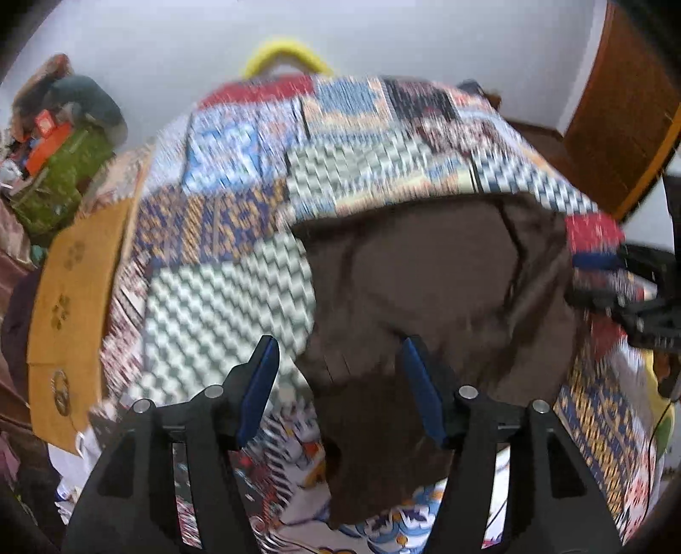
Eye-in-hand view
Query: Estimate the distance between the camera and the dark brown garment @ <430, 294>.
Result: about 18.9cm
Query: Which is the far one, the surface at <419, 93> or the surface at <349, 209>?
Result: the surface at <419, 93>
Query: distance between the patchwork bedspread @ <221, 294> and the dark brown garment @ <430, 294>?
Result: about 24.5cm
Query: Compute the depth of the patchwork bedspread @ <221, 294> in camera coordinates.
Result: about 30.3cm
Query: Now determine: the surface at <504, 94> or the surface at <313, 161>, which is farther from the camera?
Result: the surface at <504, 94>
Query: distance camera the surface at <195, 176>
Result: about 36.2cm
